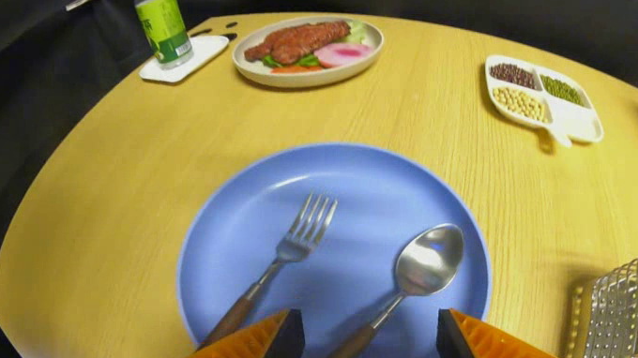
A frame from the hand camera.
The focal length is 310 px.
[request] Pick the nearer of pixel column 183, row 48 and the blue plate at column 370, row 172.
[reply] blue plate at column 370, row 172
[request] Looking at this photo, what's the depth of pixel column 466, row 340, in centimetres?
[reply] 9.6
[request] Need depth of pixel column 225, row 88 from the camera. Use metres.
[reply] 0.373
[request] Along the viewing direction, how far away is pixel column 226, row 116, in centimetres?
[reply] 33.1
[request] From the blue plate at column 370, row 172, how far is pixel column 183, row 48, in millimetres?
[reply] 391
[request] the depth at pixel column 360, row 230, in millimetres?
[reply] 215
